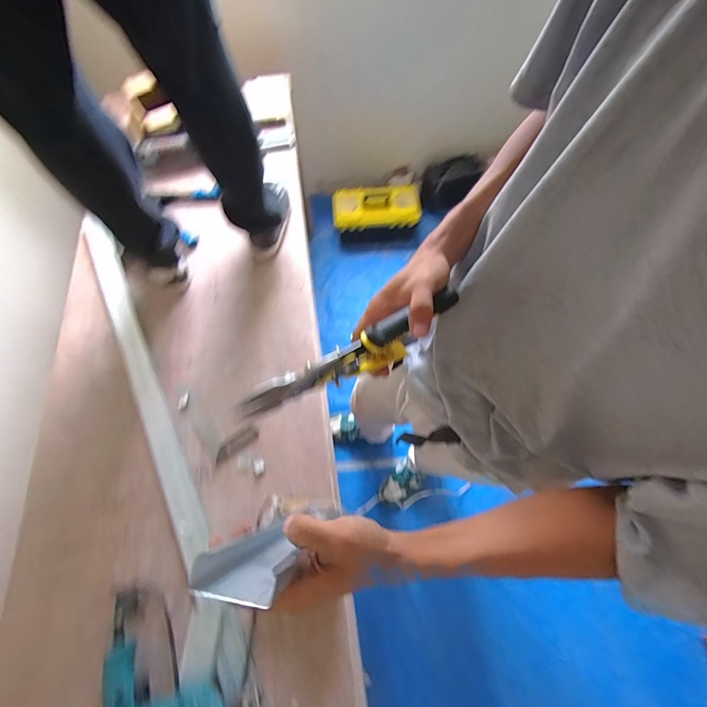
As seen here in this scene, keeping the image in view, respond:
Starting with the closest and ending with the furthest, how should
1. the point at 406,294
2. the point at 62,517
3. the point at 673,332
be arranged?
the point at 673,332 < the point at 406,294 < the point at 62,517

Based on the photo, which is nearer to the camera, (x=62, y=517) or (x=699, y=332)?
(x=699, y=332)

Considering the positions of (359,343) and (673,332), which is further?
(359,343)

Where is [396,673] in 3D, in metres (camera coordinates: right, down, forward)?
(0.140, 1.031, 1.171)

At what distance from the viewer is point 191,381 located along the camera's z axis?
2.642 feet

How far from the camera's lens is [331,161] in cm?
177.5

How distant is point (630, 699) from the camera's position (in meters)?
1.155

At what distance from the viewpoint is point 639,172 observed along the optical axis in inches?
8.81

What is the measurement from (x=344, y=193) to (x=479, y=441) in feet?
5.143

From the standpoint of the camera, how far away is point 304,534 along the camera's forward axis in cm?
25.7

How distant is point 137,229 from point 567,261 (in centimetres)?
80.9

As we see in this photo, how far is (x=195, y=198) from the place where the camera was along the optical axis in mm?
1032

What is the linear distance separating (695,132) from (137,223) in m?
0.861

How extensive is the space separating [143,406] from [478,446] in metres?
0.691

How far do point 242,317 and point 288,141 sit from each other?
2.000 feet

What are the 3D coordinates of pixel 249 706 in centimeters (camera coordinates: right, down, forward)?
(-14.7, 50.1, 51.5)

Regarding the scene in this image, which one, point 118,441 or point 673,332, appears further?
point 118,441

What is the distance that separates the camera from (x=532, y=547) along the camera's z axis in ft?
0.999

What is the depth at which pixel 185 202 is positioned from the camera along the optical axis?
40.38 inches

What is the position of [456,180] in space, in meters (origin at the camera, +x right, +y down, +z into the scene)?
(0.477, -0.806, 1.689)

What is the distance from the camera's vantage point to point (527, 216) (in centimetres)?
30.1

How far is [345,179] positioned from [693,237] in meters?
1.928

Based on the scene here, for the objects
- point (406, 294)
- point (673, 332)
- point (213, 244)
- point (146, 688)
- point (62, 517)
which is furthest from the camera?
point (213, 244)
